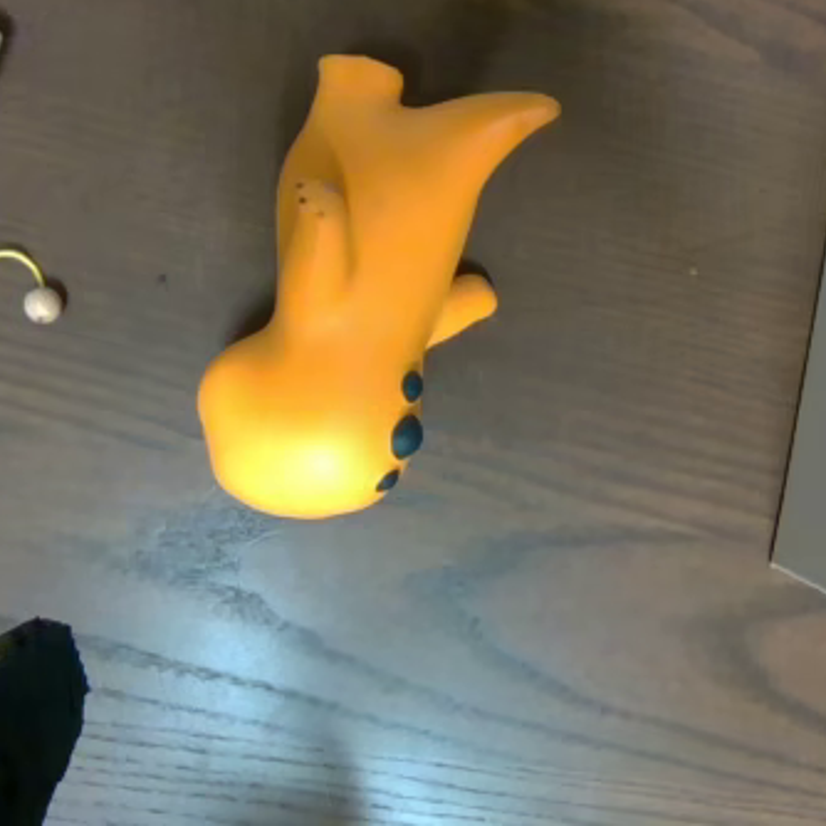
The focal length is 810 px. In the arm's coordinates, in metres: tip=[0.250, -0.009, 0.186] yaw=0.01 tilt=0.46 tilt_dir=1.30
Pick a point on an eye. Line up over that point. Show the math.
Eye: pixel (406, 431)
Where the gripper would land: (378, 490)
Gap right in the picture ≈ 0.008 m
Gap up in the picture ≈ 0.018 m
Picture right, in the arm's axes = (cos(yaw), sin(yaw)) = (cos(0.01), sin(0.01)) = (1.000, 0.010)
Picture up, in the arm's axes = (-sin(yaw), cos(yaw)) = (-0.010, 1.000)
Move = gap right · picture right + gap up · picture up = 0.008 · (1.000, 0.010) + 0.018 · (-0.010, 1.000) = (0.008, 0.018) m
Target = tip + move = (0.250, -0.009) + (0.008, 0.018) = (0.258, 0.009) m
Length of the move = √(0.008² + 0.018²) = 0.01970 m
Lined up already (within 0.02 m)? 0.01970 < 0.02, so yes
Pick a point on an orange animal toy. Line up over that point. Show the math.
Orange animal toy: pixel (312, 384)
Where the gripper would land: (378, 490)
Gap right in the picture ≈ -0.019 m
Gap up in the picture ≈ 0.031 m
Picture right, in the arm's axes = (cos(yaw), sin(yaw)) = (cos(0.01), sin(0.01)) = (1.000, 0.010)
Picture up, in the arm's axes = (-sin(yaw), cos(yaw)) = (-0.010, 1.000)
Move = gap right · picture right + gap up · picture up = -0.019 · (1.000, 0.010) + 0.031 · (-0.010, 1.000) = (-0.019, 0.031) m
Target = tip + move = (0.250, -0.009) + (-0.019, 0.031) = (0.231, 0.022) m
Length of the move = √((-0.019)² + 0.031²) = 0.036 m
Lined up already (within 0.02 m)? 0.036 ≥ 0.02, so no
